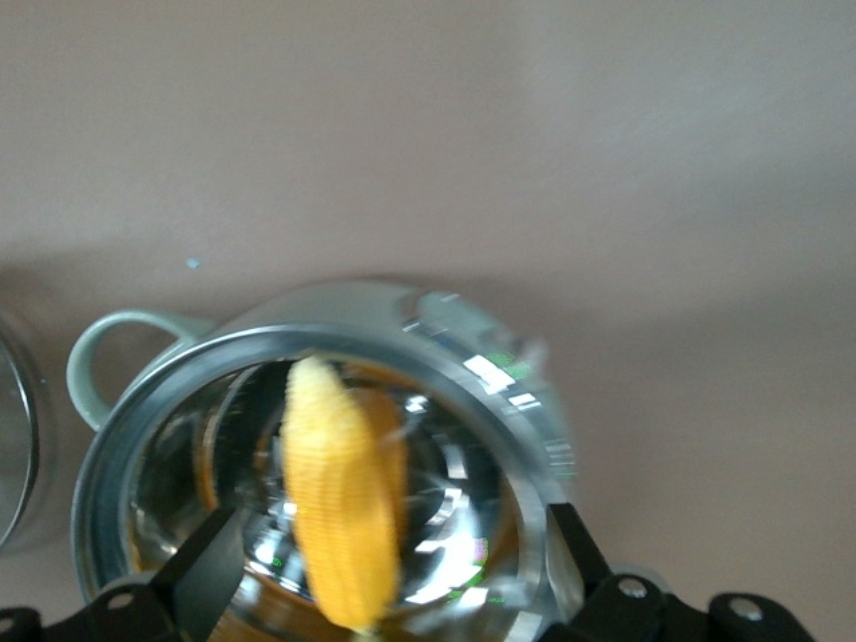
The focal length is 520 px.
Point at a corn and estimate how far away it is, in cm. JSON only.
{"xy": [340, 484], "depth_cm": 24.2}
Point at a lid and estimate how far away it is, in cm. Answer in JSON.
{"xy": [19, 431], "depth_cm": 37.8}
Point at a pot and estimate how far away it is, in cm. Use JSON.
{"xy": [372, 333], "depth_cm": 21.8}
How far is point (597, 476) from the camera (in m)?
0.359
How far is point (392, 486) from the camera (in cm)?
27.8
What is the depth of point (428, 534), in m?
0.314
